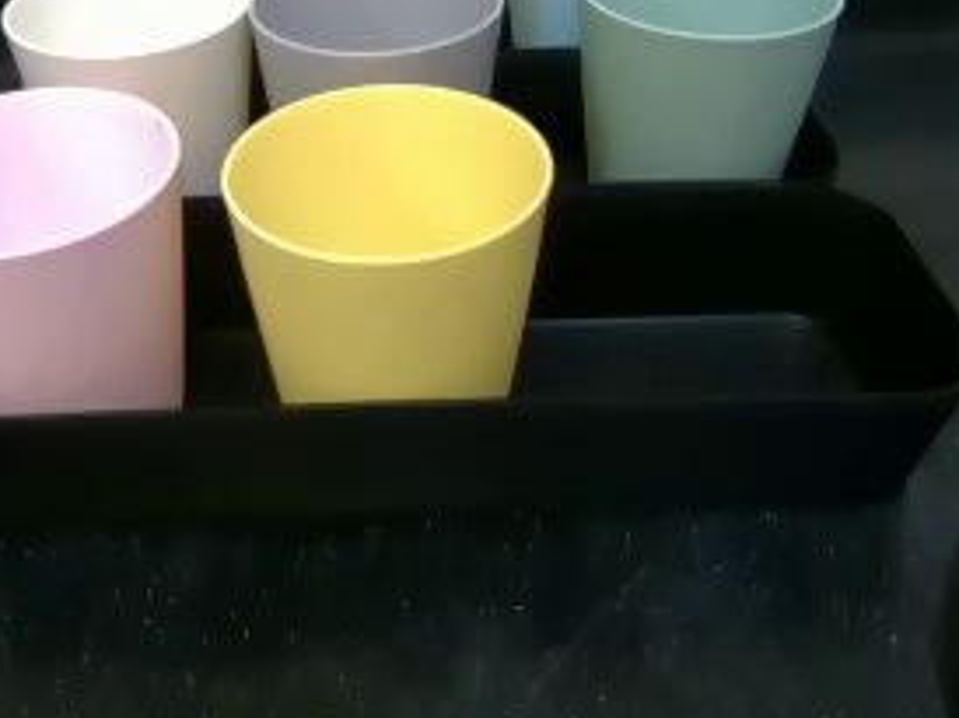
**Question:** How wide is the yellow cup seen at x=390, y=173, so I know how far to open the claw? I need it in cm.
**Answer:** 6.5

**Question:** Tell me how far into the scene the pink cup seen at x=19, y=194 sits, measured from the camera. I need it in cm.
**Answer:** 29.0

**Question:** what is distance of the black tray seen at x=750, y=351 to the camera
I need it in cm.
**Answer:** 32.9

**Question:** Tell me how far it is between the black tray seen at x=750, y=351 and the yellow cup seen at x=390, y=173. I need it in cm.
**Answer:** 12.4

